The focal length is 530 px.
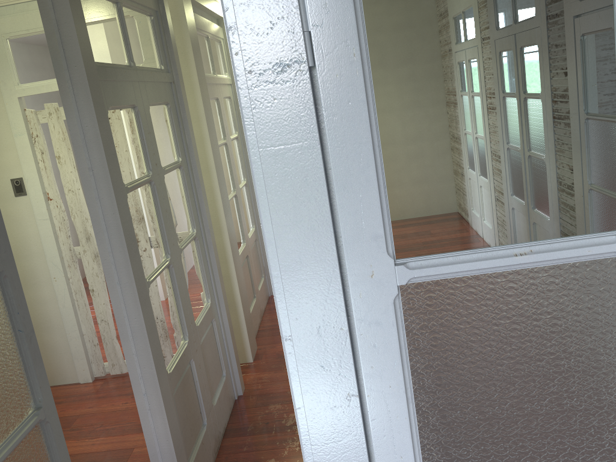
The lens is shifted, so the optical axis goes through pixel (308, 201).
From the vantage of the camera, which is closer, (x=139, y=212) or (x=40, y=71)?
(x=139, y=212)

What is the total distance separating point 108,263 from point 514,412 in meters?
1.70

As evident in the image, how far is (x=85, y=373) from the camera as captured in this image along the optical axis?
409cm

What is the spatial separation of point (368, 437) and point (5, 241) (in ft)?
3.49

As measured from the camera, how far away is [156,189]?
8.73ft

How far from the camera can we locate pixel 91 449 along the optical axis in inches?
128

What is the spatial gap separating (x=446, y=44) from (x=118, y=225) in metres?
1.67

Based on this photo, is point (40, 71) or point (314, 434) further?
point (40, 71)

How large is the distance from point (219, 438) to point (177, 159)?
5.39ft

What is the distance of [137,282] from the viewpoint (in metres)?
2.18

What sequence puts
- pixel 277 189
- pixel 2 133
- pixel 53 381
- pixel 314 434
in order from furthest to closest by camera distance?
pixel 53 381 > pixel 2 133 > pixel 314 434 > pixel 277 189

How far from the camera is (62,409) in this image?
3764mm

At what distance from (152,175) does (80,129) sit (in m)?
0.62

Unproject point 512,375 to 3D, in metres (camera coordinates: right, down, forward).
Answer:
(0.34, 0.29, 0.89)

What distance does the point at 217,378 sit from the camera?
3.25 metres

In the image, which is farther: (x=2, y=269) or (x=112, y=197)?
(x=112, y=197)

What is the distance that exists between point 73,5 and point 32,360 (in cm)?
128

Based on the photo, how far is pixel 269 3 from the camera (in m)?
0.76

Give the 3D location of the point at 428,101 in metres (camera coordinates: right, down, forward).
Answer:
(0.18, -0.15, 0.81)

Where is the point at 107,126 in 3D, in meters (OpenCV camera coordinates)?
(-0.80, -0.30, 2.12)

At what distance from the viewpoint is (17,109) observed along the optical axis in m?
3.69

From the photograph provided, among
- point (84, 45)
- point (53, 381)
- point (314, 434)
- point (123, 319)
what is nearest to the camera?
point (314, 434)

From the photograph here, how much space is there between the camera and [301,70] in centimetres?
78
